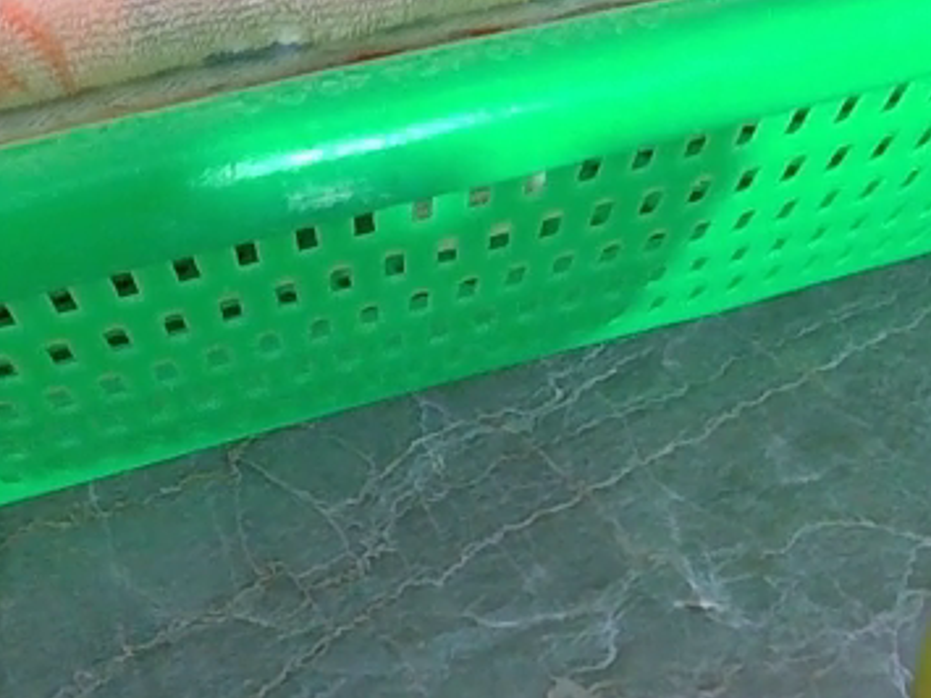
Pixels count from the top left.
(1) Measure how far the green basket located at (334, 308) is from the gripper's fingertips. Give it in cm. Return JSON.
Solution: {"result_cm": 5.6}
